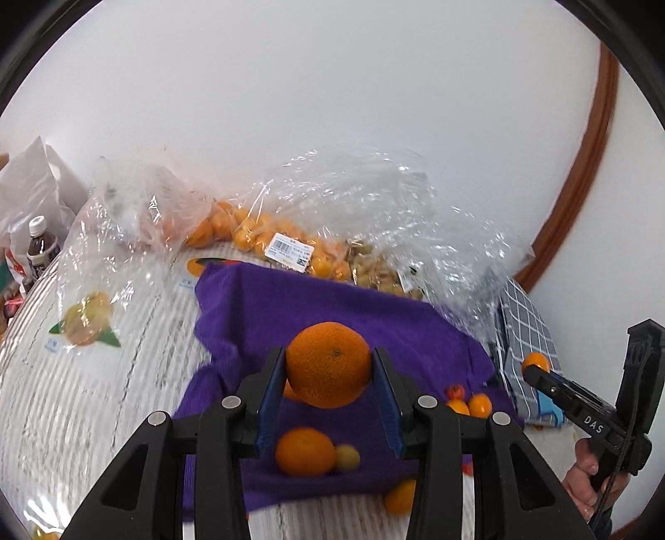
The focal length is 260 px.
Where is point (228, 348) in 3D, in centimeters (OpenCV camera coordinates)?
(-6.9, 4.1, 16.3)

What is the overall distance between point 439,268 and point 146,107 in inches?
21.24

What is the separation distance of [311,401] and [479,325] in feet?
1.05

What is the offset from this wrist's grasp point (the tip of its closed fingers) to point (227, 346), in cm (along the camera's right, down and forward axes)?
(-7.0, 0.6, 3.4)

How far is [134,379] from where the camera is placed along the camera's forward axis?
5.94 inches

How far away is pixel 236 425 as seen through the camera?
71 mm

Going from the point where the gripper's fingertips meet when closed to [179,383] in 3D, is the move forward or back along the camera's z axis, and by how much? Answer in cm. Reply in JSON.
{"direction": "forward", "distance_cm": 3.9}

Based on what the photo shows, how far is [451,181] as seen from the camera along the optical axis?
419 millimetres

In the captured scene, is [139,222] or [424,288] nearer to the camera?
[139,222]

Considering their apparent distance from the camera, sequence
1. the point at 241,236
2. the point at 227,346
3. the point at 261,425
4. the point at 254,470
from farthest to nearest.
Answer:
the point at 241,236
the point at 227,346
the point at 254,470
the point at 261,425

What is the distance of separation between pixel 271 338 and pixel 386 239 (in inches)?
9.09

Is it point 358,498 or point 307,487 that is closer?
point 307,487

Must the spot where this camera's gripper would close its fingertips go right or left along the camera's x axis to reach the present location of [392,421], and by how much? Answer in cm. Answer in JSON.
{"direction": "right", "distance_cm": 2.2}

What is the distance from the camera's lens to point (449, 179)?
1.371 feet

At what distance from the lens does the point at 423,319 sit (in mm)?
332

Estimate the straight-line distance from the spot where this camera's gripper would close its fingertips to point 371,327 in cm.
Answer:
18.2

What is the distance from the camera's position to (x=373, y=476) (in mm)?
137

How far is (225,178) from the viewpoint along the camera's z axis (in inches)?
14.09

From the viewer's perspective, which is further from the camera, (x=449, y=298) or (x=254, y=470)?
(x=449, y=298)

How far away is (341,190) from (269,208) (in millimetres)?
107

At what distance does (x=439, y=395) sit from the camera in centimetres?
24.9

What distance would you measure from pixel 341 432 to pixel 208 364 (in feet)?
0.39

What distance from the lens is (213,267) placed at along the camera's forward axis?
0.27m

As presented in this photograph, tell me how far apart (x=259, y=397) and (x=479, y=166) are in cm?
53.6

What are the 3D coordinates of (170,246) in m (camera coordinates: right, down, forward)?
(-0.177, -0.047, 0.242)

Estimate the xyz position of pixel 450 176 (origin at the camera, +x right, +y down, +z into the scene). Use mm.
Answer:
(232, -213, 413)

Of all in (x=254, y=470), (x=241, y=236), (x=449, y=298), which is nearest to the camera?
(x=254, y=470)
